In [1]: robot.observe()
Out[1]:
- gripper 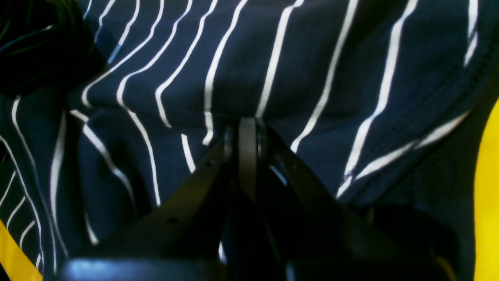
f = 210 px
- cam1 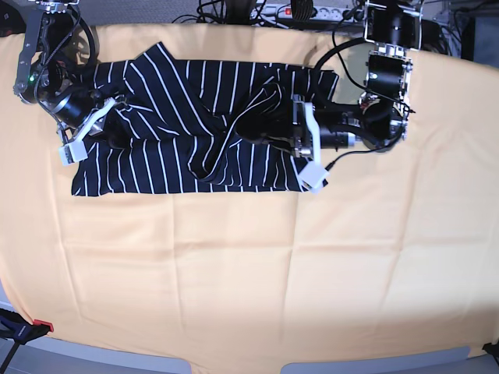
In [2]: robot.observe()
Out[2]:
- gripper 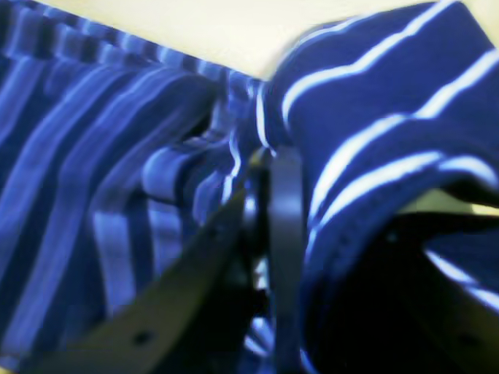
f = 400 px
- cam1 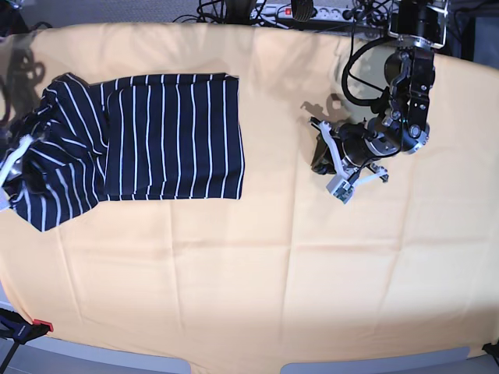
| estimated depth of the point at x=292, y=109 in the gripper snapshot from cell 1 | 117 mm |
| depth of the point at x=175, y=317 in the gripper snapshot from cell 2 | 62 mm |
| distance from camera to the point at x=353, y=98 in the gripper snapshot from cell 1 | 109 mm |
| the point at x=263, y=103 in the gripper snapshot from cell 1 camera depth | 120 mm |
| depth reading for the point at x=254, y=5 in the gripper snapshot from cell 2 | 269 mm |
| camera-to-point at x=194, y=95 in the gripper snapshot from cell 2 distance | 227 mm |
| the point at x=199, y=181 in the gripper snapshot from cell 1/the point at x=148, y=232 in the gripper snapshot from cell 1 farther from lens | the point at x=199, y=181 in the gripper snapshot from cell 1 |
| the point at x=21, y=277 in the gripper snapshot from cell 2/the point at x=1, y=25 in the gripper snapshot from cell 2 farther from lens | the point at x=1, y=25 in the gripper snapshot from cell 2 |
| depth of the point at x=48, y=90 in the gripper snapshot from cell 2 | 235 mm |
